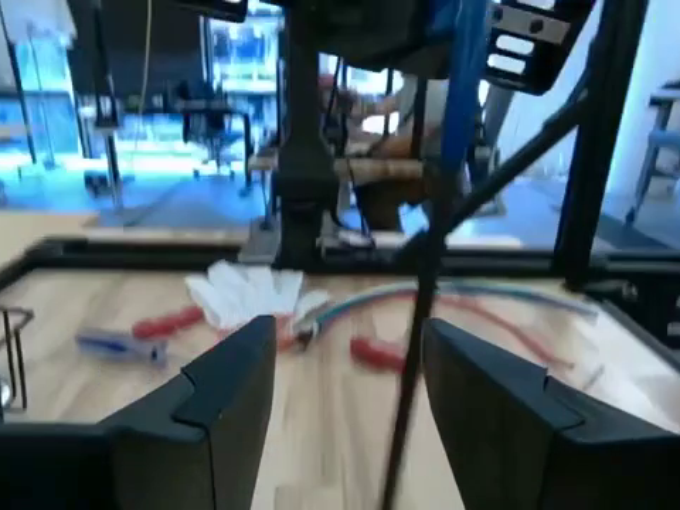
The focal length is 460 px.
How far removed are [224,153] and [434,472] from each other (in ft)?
14.845

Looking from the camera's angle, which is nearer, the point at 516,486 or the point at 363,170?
the point at 516,486

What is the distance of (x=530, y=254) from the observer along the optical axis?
689 mm

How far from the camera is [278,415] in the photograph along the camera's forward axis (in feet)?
1.213

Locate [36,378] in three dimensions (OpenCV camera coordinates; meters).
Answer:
(-0.279, 0.114, 0.399)

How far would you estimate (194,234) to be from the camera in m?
0.768

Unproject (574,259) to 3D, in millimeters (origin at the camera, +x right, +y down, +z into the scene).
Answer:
(316, 7, 641)

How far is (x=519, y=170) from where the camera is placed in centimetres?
60.7

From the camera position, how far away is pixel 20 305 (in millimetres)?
532

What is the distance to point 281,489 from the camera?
0.302 meters

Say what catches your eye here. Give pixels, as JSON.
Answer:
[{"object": "thin dark shaft", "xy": [408, 383]}]

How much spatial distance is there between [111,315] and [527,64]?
1.609 feet

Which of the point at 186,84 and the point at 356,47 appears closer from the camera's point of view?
the point at 356,47

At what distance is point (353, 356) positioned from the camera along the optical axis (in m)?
0.457

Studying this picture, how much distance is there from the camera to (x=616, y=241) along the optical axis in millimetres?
3233

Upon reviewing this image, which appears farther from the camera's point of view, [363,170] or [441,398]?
[363,170]

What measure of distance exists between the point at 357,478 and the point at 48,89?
4.761 metres

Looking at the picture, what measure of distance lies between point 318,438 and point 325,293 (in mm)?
242
